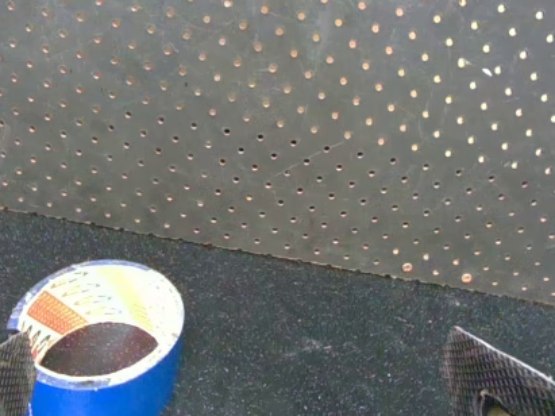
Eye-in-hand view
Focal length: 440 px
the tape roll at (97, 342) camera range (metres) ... 0.273
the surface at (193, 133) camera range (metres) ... 0.335
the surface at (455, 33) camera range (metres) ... 0.298
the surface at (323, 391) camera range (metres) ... 0.280
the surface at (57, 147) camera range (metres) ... 0.344
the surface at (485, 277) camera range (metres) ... 0.384
